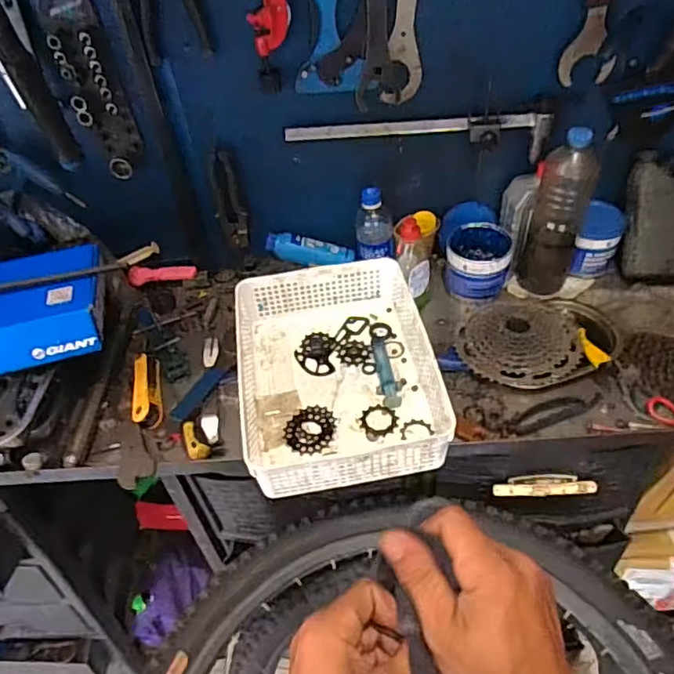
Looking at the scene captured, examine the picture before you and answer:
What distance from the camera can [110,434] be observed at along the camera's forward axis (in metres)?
0.816

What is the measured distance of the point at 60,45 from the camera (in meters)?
0.759

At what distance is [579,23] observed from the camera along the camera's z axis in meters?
0.767

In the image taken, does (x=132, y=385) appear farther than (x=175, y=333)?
No

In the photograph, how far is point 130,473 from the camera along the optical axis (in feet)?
2.414

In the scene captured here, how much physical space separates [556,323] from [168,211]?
63.6cm

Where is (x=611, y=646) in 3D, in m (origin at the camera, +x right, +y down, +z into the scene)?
(0.317, 0.357, 0.665)

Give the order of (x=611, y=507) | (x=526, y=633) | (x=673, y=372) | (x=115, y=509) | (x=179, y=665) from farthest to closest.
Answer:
1. (x=115, y=509)
2. (x=611, y=507)
3. (x=673, y=372)
4. (x=179, y=665)
5. (x=526, y=633)

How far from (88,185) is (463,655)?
2.718 ft

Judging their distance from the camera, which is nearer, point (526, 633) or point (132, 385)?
point (526, 633)

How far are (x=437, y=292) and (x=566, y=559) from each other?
0.443 meters

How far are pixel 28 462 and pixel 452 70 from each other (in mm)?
794

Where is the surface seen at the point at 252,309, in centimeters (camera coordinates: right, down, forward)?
(-12.7, -4.1, 86.8)

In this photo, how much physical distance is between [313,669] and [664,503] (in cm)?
81.1

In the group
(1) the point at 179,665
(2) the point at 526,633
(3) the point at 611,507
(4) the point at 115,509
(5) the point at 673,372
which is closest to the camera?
(2) the point at 526,633

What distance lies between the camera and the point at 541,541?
2.460 feet

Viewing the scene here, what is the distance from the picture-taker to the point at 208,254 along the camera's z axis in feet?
3.315

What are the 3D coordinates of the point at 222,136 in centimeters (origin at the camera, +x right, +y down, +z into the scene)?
(-17.3, -30.3, 87.1)

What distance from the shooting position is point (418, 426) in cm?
74.2

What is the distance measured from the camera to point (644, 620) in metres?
0.669

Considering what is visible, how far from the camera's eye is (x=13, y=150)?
87.2cm

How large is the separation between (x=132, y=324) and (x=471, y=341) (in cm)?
54.1

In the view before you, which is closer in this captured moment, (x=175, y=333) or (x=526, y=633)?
(x=526, y=633)
